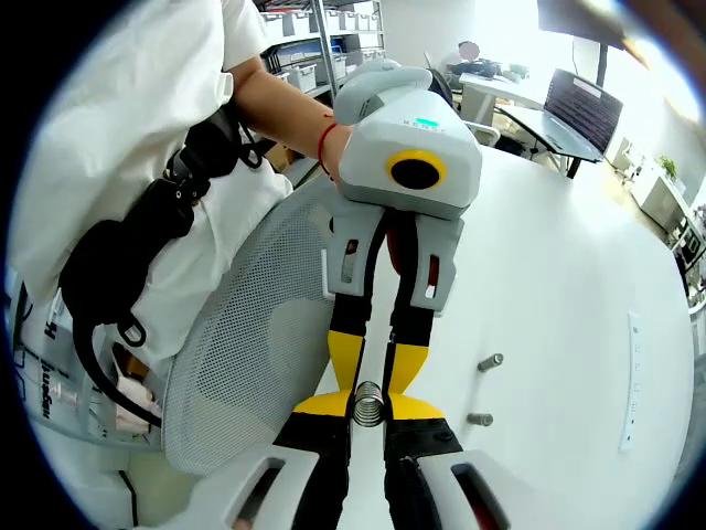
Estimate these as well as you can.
1. Depth estimate for the point @ (x=366, y=405), please. Answer in inches. Roughly is fine. Say it as you would aloud.
Four inches
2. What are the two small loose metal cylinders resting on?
The white table
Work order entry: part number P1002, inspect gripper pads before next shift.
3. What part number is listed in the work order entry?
The part number listed is P1002.
4. What depth would a depth sensor at the camera report for the surface at (x=477, y=200)? Answer in inches. Roughly is fine. Say it as you would aloud.
Seventeen inches
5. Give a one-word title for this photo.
Robotics
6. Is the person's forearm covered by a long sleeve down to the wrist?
No, it is bare.
7. Which one is more distant from the lens: the surface at (x=335, y=346) or the surface at (x=185, y=328)?
The surface at (x=185, y=328)
